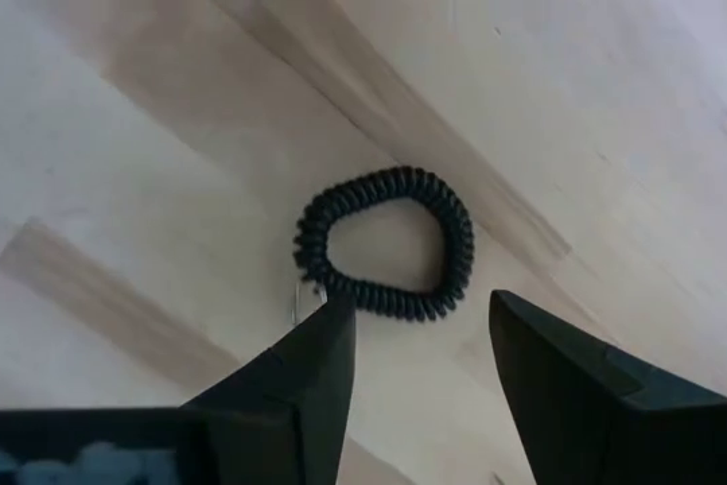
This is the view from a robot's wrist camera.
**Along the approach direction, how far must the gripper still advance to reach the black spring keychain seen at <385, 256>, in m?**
The black spring keychain seen at <385, 256>: 0.043 metres.

